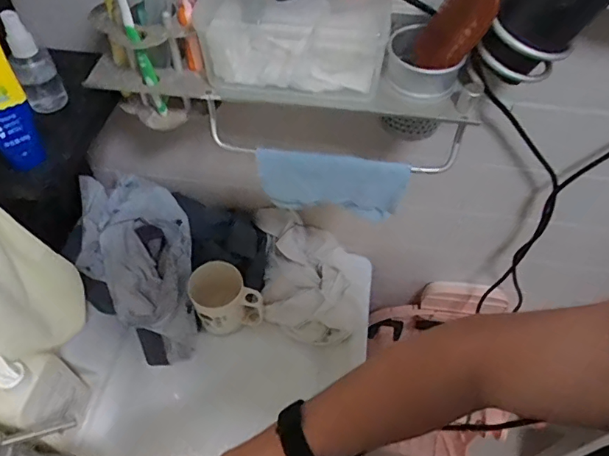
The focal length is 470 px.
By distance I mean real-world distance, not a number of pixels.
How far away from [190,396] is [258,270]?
25.1 centimetres

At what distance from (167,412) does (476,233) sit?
1.910 ft

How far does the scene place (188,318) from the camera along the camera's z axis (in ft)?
2.39

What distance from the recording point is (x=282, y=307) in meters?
0.73

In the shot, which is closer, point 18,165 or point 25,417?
point 18,165

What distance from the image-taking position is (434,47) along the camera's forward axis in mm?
485

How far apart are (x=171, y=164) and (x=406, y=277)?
0.45 m

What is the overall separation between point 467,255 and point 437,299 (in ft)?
0.38

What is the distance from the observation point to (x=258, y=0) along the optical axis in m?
0.47

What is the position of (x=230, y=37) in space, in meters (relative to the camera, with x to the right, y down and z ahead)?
(-0.071, -0.181, 0.448)

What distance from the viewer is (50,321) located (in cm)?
57.2

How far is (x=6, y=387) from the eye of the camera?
0.53 meters

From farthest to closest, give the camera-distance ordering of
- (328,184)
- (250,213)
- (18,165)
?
(250,213) → (328,184) → (18,165)

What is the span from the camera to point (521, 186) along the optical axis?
64.6 centimetres

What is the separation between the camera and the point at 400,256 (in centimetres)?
81.0

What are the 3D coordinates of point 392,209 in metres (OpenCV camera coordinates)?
(0.099, -0.021, 0.530)

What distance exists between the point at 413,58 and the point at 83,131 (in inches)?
17.81

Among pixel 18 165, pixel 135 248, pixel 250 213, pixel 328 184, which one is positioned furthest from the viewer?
pixel 250 213

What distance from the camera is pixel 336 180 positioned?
501 millimetres

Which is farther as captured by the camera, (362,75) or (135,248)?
(135,248)

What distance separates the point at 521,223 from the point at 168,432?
2.162 feet

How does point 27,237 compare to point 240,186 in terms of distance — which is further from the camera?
point 240,186

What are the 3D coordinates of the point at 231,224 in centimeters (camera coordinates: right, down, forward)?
(-11.6, -0.5, 74.9)
